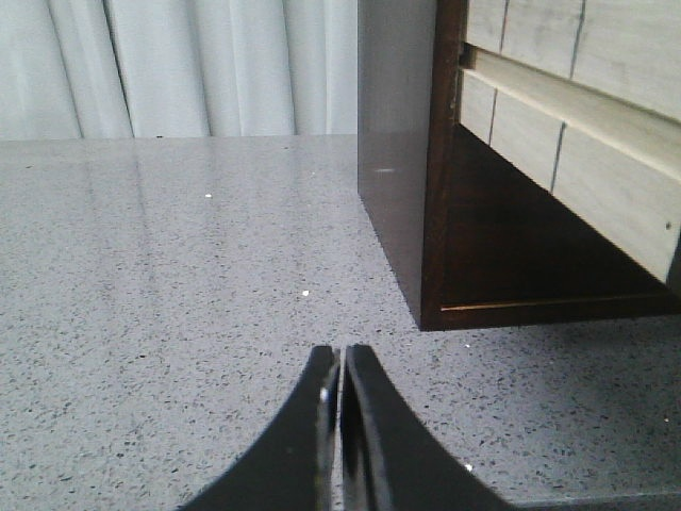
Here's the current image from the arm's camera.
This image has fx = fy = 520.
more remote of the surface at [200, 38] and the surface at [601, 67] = surface at [200, 38]
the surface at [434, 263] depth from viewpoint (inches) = 11
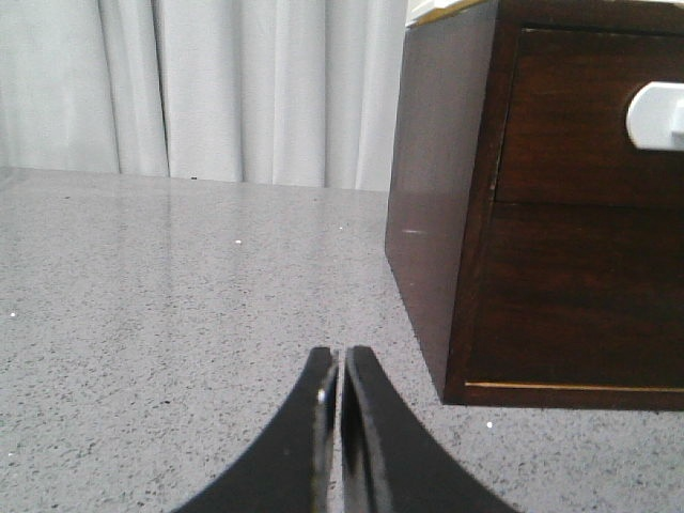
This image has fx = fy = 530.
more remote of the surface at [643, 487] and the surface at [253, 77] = surface at [253, 77]
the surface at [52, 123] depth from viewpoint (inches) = 30
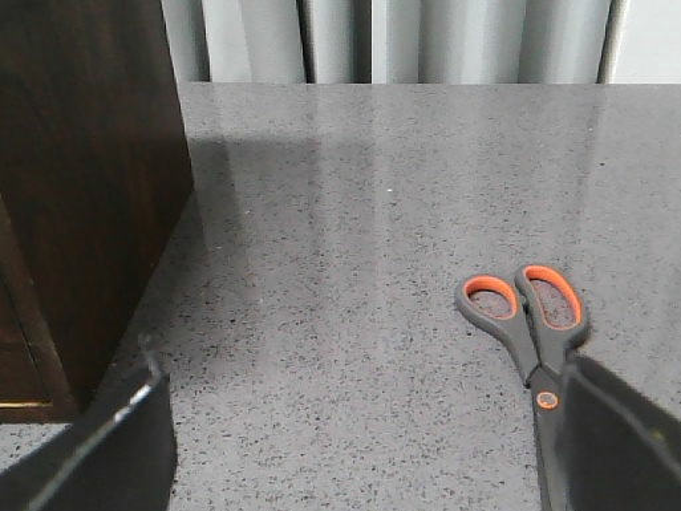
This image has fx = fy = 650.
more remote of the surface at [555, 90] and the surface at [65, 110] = surface at [555, 90]
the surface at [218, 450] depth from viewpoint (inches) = 13
